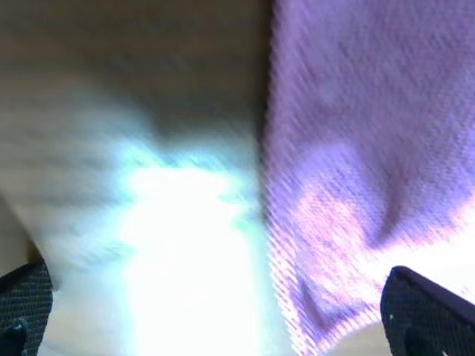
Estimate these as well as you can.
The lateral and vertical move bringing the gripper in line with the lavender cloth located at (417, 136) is 5.1 cm right and 3.7 cm up.
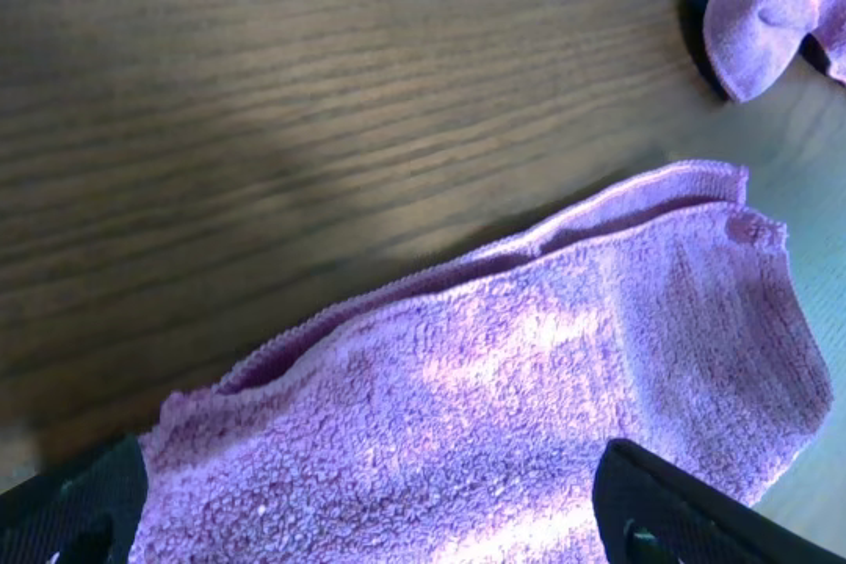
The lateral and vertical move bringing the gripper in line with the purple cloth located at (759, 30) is 20.0 cm right and 7.5 cm up.
